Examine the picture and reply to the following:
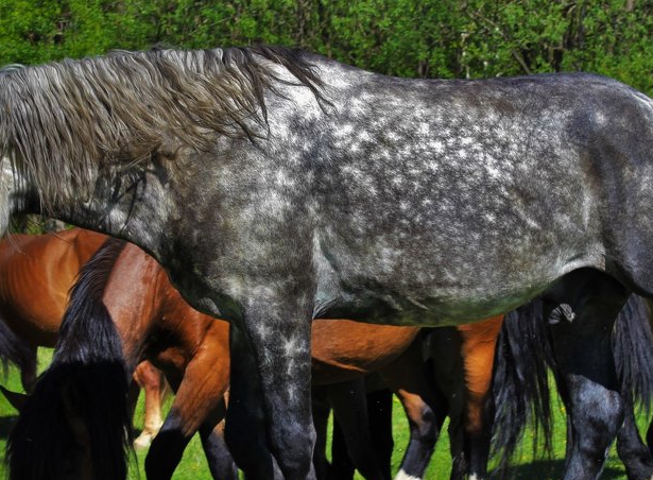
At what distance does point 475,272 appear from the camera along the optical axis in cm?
1301

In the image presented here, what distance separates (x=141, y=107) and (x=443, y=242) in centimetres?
154

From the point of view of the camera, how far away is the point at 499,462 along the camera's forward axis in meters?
22.6

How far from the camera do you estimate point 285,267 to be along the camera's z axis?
1262 cm

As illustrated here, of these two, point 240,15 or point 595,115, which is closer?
point 595,115

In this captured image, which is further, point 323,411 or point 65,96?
point 323,411

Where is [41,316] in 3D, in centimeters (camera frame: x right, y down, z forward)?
(-398, 108, 3860)

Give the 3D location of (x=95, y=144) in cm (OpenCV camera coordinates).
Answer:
(-107, -44, 1276)

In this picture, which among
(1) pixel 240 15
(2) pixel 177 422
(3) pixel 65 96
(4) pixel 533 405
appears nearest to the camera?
(3) pixel 65 96

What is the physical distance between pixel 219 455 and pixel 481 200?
20.8ft

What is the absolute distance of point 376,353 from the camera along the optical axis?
19771 mm

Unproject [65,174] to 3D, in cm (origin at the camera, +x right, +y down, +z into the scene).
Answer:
(-121, -30, 1279)

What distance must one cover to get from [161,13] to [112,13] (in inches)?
136

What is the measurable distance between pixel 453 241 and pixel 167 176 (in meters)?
1.37

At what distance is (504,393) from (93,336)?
5727mm

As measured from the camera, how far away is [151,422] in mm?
37267

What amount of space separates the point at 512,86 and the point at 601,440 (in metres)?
2.13

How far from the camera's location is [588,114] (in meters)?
13.3

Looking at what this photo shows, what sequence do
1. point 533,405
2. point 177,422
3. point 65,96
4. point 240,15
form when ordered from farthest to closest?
point 240,15 → point 533,405 → point 177,422 → point 65,96

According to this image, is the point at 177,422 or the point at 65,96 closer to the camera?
the point at 65,96

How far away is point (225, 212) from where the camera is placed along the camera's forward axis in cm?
1255

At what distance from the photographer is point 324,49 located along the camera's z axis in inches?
3097

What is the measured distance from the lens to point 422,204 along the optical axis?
507 inches
